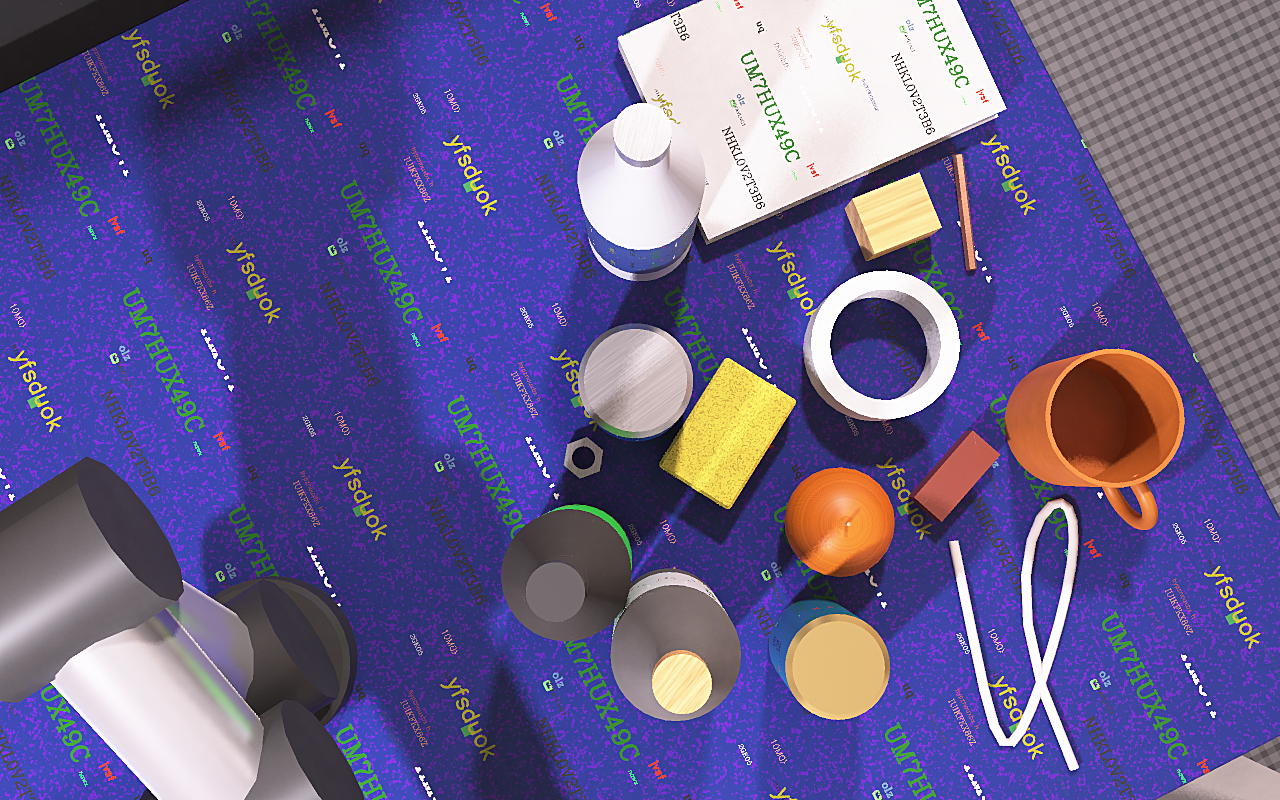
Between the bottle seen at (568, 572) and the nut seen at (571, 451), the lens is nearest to the bottle.
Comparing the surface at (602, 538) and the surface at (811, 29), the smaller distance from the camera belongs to the surface at (602, 538).
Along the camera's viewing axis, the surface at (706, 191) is 1.03 meters out.
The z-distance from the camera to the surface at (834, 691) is 0.92 meters.
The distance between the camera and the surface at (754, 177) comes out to 1.03 meters.
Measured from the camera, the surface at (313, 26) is 1.06 meters away.
